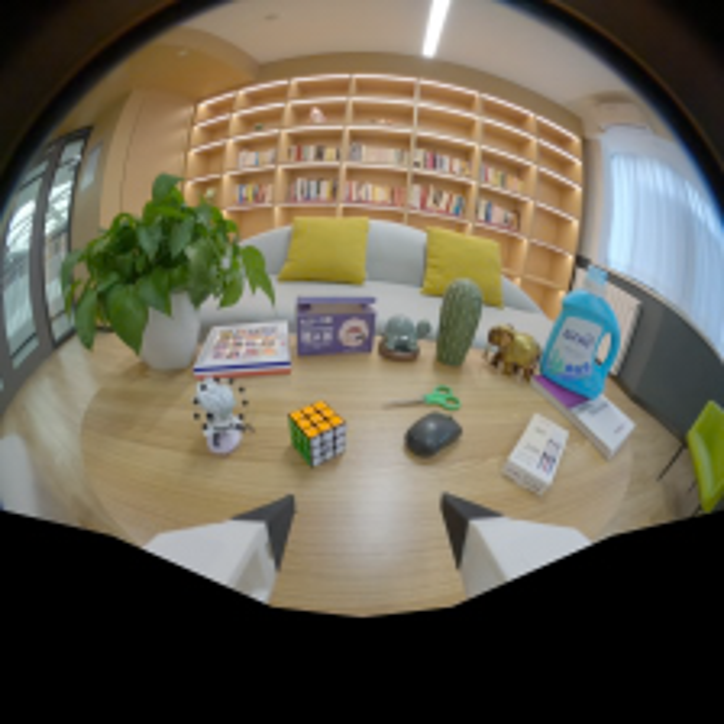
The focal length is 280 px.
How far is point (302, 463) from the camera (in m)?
0.34
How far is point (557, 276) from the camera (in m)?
2.28
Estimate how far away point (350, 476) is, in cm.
32.8
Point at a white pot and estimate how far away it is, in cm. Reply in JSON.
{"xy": [169, 344], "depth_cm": 44.4}
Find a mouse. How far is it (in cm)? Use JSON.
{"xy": [431, 434], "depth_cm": 36.2}
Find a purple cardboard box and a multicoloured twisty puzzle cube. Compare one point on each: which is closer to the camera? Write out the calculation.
Purple cardboard box: pixel (324, 324), depth ≈ 55.4 cm
Multicoloured twisty puzzle cube: pixel (318, 431), depth ≈ 32.2 cm
Comparison: 32.2 < 55.4
Closer: multicoloured twisty puzzle cube
